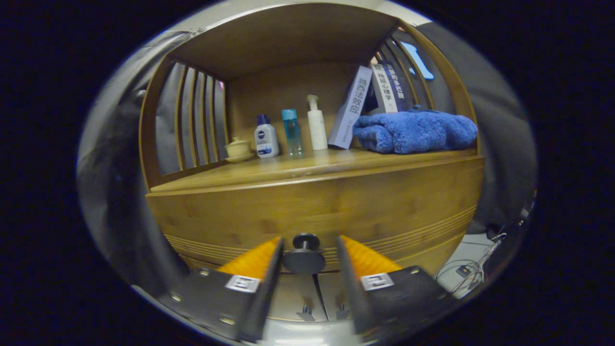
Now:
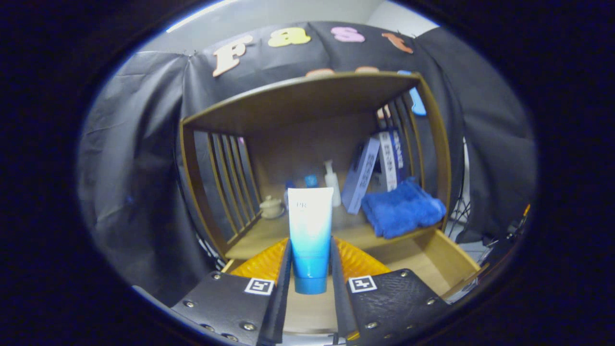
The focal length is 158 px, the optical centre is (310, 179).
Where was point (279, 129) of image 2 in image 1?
[262, 74]
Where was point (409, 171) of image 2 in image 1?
[413, 103]
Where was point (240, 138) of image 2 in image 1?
[219, 82]
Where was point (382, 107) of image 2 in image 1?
[374, 55]
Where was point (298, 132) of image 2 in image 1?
[282, 75]
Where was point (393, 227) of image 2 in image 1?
[406, 130]
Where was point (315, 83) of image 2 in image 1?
[296, 10]
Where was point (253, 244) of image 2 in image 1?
[192, 179]
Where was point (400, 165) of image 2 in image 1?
[401, 96]
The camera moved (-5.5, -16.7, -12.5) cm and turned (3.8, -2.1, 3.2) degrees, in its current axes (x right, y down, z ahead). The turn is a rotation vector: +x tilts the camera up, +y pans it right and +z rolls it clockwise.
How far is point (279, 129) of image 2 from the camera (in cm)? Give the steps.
Match in image 1: (262, 74)
Lens distortion: too large to triangulate
Estimated depth ≈ 57.4 cm
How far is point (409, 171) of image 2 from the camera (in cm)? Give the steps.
Match in image 1: (413, 103)
Lens distortion: too large to triangulate
Estimated depth ≈ 38.7 cm
